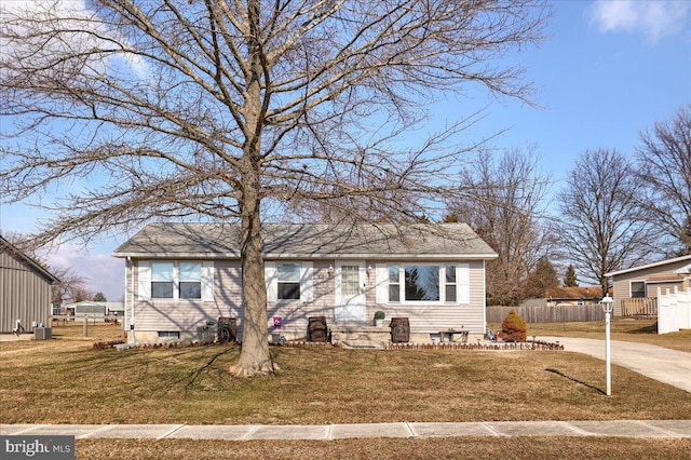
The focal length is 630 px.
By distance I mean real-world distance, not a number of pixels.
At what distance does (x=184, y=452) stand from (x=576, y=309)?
127ft

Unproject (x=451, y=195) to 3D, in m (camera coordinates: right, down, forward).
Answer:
(1.82, -0.58, 10.76)

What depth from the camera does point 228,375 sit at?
12.3 meters

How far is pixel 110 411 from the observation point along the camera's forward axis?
1028 centimetres

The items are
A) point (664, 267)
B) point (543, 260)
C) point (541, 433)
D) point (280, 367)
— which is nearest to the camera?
point (541, 433)

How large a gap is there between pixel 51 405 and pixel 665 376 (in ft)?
39.3

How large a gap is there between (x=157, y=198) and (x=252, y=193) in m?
1.83

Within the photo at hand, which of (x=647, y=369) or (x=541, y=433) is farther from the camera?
(x=647, y=369)

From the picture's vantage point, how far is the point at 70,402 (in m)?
10.9

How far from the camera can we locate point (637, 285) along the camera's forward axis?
39.9m

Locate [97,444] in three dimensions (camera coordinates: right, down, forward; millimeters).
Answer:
(-3196, 2764, 8094)

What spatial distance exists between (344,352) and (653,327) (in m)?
18.4

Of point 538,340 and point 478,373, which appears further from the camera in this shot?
point 538,340

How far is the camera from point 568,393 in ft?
37.9

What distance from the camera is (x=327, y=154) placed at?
11.1 meters

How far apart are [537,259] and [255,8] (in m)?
36.7

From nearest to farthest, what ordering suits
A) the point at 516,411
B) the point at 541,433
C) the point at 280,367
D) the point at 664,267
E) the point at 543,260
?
the point at 541,433
the point at 516,411
the point at 280,367
the point at 664,267
the point at 543,260

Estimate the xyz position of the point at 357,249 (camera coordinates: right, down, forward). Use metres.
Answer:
(0.38, 0.61, 19.28)

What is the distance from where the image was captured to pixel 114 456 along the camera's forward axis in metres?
7.51

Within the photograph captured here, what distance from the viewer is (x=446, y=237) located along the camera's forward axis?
1159 centimetres

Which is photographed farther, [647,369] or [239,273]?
[239,273]

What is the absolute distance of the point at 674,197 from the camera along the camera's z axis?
43406 millimetres

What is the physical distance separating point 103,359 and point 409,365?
726 cm
